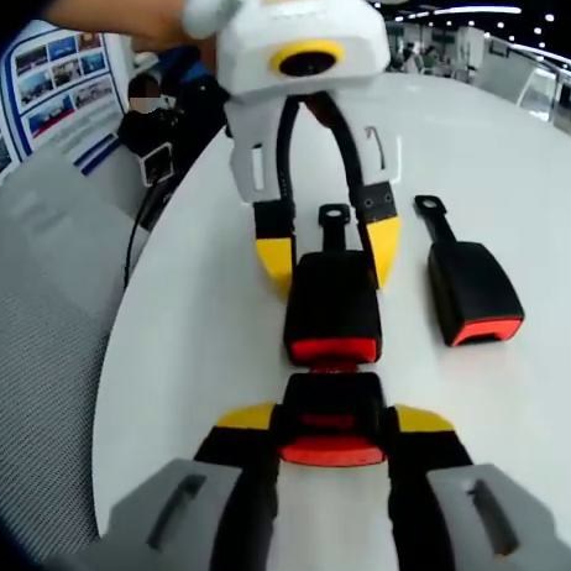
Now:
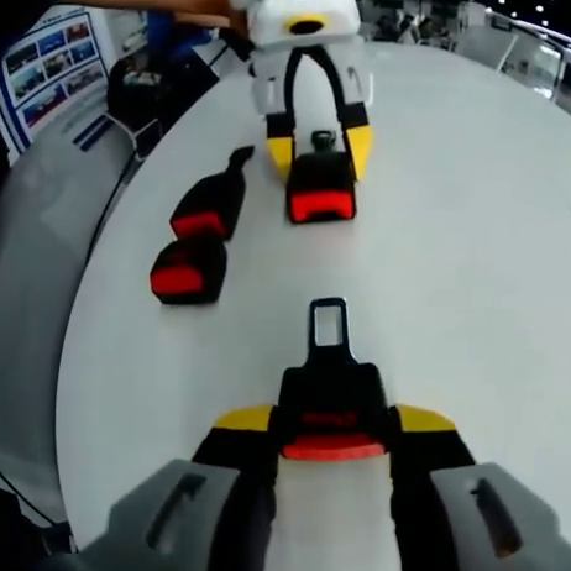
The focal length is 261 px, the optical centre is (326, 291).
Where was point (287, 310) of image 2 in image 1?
hidden
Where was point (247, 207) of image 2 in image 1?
hidden
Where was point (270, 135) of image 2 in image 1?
moved
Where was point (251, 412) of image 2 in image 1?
on the gripper
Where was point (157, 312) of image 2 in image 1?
hidden
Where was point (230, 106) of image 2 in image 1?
hidden
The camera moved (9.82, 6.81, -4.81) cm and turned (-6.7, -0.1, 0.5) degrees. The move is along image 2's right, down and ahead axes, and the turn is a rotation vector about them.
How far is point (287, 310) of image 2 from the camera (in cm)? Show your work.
Match in image 1: hidden, so can't triangulate
Estimated depth ≈ 16.1 cm
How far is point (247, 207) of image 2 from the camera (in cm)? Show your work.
Match in image 1: hidden, so can't triangulate
Estimated depth ≈ 21.5 cm
